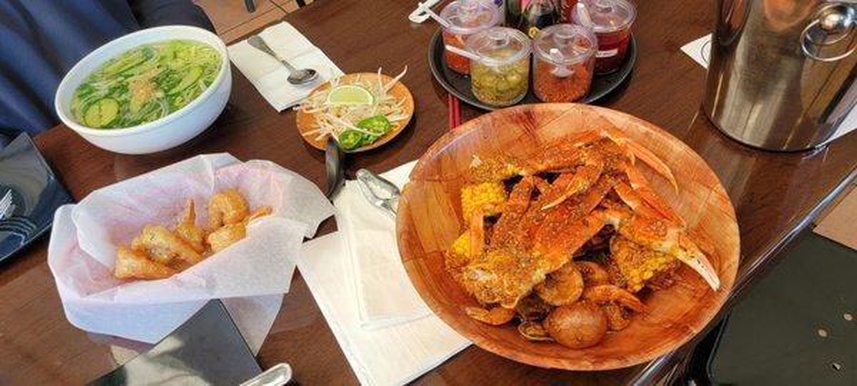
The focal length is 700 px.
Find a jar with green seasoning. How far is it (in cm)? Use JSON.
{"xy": [499, 66], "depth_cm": 84.3}
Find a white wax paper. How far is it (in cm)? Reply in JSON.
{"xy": [197, 283], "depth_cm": 69.7}
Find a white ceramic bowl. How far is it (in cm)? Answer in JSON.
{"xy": [162, 126], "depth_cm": 81.5}
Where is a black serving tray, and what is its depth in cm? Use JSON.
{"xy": [467, 96], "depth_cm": 89.4}
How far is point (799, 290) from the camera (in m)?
0.926
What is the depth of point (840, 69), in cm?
70.1
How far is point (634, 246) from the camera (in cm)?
66.4
